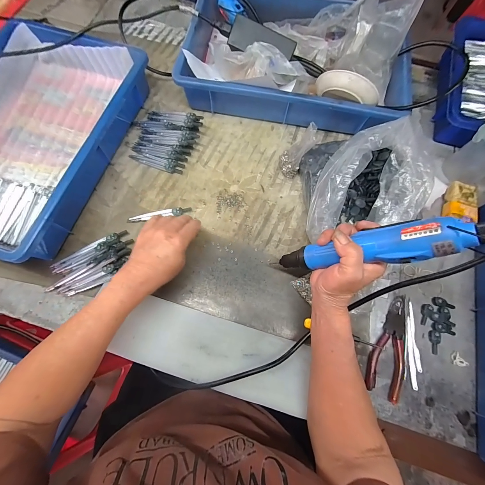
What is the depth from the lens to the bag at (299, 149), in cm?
43.2
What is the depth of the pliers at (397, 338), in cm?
36.3
